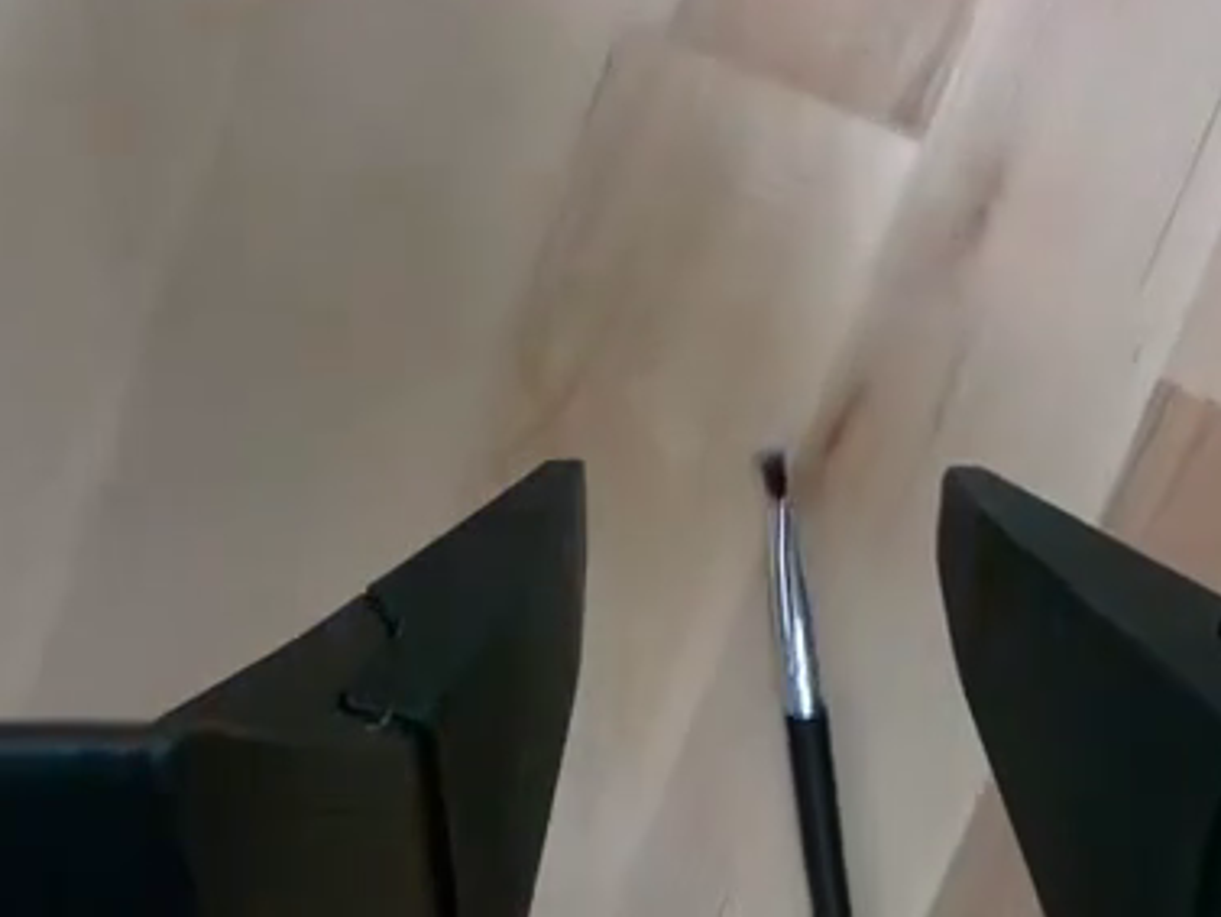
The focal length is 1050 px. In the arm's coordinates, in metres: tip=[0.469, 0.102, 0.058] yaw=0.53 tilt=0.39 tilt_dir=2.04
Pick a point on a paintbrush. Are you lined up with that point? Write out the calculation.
Paintbrush: at (791, 701)
Going straight down, the gripper lands at: (737, 495)
Offset right in the image: about 0.008 m
Offset up in the image: about -0.029 m
Image right, in the arm's axes = (cos(yaw), sin(yaw)) = (cos(0.53), sin(0.53)) = (0.863, 0.506)
Image up, in the arm's axes = (-sin(yaw), cos(yaw)) = (-0.506, 0.863)
Move = offset right * image right + offset up * image up = 0.008 * (0.863, 0.506) + (-0.029) * (-0.506, 0.863) = (0.022, -0.021) m
Target = tip + move = (0.469, 0.102) + (0.022, -0.021) = (0.491, 0.081) m
Distance to move = sqrt(0.022^2 + (-0.021)^2) = 0.030 m
Lined up (within 0.02 m)? 0.030 >= 0.02, so no
